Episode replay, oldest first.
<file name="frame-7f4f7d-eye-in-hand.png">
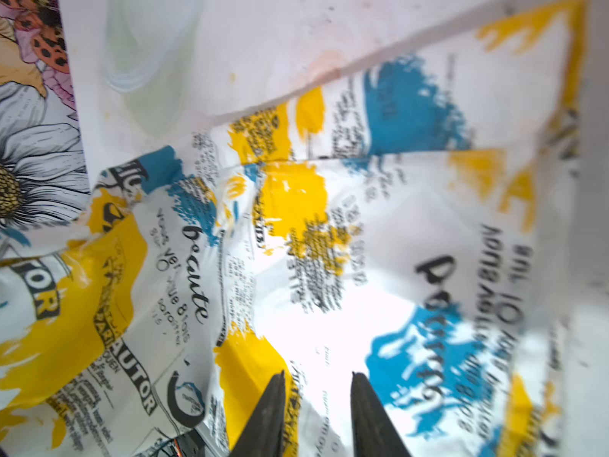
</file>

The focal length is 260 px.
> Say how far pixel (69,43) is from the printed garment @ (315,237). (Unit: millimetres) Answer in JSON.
{"answer_mm": 546}
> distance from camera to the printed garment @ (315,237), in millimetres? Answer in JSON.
{"answer_mm": 147}
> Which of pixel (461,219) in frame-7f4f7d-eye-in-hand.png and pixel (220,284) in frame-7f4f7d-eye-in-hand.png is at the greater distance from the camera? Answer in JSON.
{"answer": "pixel (220,284) in frame-7f4f7d-eye-in-hand.png"}
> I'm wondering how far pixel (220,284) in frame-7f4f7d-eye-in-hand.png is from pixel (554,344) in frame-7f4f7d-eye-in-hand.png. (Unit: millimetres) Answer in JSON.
{"answer_mm": 215}
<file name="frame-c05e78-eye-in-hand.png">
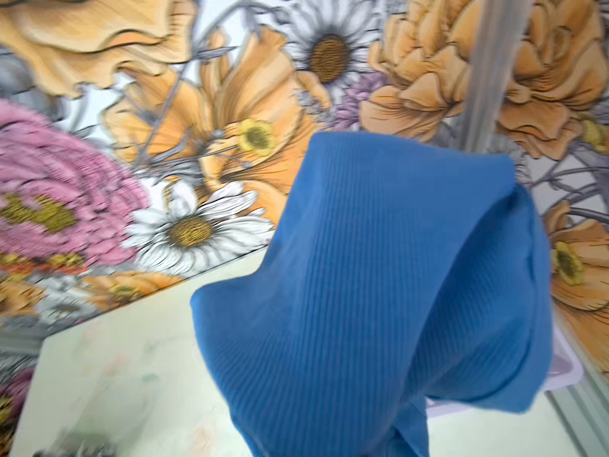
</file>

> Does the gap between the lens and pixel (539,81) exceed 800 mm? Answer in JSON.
{"answer": false}
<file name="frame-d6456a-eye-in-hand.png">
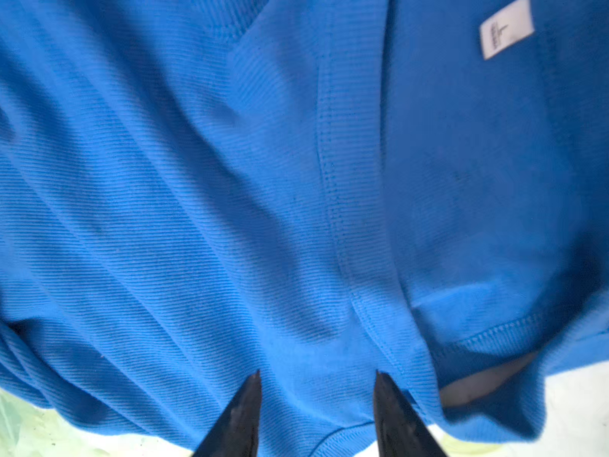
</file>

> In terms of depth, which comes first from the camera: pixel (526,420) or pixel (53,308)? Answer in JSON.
{"answer": "pixel (526,420)"}
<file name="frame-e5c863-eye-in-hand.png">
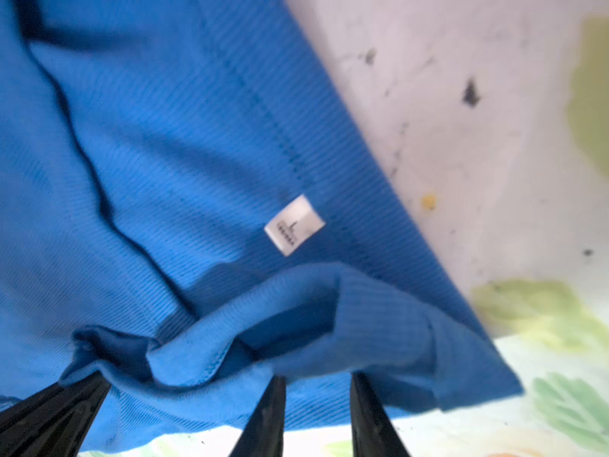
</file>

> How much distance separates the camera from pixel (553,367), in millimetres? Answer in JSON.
{"answer_mm": 81}
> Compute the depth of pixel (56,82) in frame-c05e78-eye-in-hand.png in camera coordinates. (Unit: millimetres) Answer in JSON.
{"answer_mm": 310}
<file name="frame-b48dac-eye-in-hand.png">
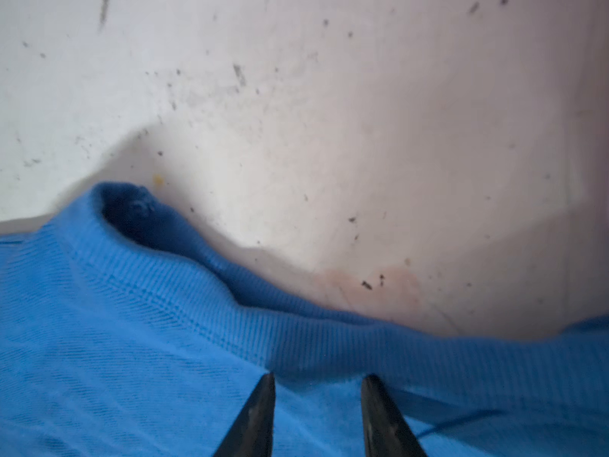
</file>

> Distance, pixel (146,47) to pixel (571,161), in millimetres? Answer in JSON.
{"answer_mm": 125}
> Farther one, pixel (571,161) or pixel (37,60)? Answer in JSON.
{"answer": "pixel (37,60)"}
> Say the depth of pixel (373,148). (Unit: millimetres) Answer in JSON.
{"answer_mm": 74}
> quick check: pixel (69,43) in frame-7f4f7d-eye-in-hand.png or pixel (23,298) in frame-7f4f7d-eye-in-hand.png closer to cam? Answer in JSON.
{"answer": "pixel (23,298) in frame-7f4f7d-eye-in-hand.png"}
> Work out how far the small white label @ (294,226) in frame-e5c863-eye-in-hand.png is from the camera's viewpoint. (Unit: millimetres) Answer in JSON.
{"answer_mm": 83}
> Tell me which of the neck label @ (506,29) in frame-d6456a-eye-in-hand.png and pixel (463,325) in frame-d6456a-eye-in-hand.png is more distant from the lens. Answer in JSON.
{"answer": "pixel (463,325) in frame-d6456a-eye-in-hand.png"}
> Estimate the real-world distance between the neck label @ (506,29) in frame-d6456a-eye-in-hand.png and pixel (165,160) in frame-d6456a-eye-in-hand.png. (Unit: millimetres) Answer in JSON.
{"answer_mm": 135}
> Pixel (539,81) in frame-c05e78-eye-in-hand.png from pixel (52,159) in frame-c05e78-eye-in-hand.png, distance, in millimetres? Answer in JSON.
{"answer_mm": 647}
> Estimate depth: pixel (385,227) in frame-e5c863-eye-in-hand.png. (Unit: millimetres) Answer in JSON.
{"answer_mm": 77}
